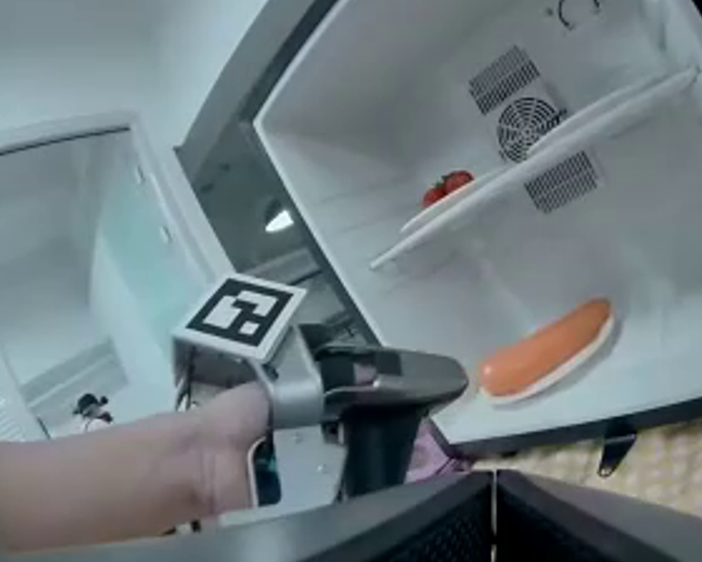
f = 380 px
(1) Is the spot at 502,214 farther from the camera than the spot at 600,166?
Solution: Yes.
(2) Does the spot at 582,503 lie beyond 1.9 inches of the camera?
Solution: Yes.
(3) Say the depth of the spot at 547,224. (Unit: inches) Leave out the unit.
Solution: 15.6
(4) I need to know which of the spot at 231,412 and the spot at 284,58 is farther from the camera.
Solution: spot at 284,58
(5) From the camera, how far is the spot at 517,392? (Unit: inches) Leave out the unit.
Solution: 13.3
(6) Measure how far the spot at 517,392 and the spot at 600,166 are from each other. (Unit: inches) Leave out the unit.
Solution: 10.2
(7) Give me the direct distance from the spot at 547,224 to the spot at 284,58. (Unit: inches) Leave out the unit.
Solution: 12.8
